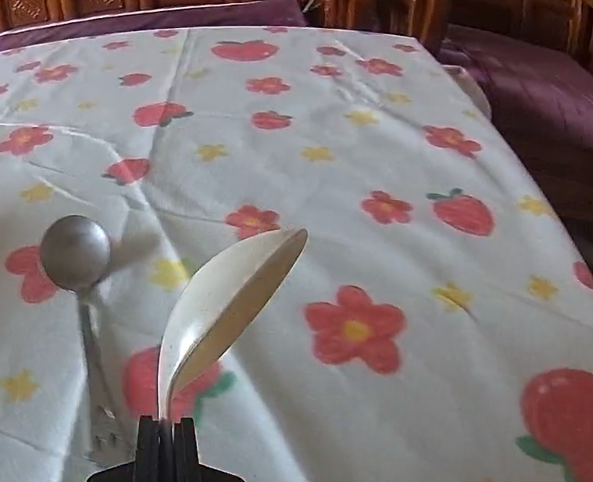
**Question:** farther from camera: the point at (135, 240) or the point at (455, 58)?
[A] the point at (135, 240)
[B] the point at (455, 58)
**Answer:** [B] the point at (455, 58)

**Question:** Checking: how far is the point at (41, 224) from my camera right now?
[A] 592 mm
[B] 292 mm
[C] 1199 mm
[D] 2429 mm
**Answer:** [B] 292 mm

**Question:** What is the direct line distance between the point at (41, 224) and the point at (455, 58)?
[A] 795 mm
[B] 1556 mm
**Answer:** [A] 795 mm

